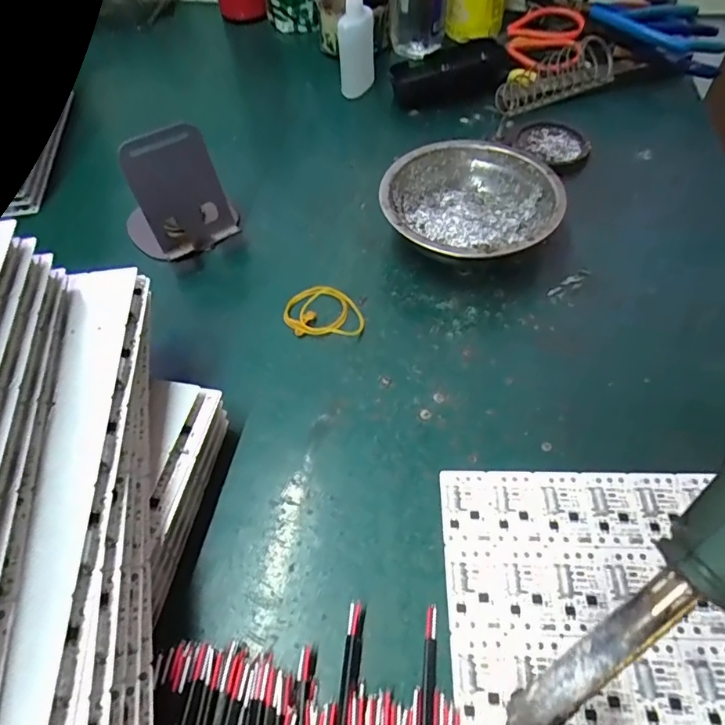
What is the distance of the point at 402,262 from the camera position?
0.374 metres

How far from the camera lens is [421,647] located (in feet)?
0.752

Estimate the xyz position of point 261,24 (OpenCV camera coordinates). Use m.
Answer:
(-0.120, -0.398, 0.586)

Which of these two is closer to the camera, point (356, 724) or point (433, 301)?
point (356, 724)

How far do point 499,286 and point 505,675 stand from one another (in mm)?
241

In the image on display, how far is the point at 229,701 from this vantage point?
20.9 centimetres

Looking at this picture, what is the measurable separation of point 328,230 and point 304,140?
28.7 centimetres

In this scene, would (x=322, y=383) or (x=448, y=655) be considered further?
(x=322, y=383)

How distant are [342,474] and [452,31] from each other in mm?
502

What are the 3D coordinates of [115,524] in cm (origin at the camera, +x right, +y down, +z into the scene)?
(-9.9, 6.5, 19.9)

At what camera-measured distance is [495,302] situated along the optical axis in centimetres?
34.9

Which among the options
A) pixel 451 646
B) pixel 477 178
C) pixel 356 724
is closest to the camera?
pixel 356 724

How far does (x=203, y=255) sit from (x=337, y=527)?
23.6 cm

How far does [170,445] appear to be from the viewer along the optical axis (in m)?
0.252

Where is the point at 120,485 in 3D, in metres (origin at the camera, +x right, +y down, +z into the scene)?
(-0.103, 0.052, 0.211)

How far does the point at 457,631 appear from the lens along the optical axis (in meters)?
0.233

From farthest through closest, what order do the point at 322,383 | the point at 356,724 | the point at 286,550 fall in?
the point at 322,383 → the point at 286,550 → the point at 356,724

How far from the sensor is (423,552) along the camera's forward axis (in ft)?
0.839

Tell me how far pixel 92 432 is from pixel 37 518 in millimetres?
37

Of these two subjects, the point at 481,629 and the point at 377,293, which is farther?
the point at 377,293

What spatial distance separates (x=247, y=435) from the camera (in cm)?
29.8

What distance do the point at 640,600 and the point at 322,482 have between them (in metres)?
0.159

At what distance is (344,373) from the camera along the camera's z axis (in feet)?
1.052
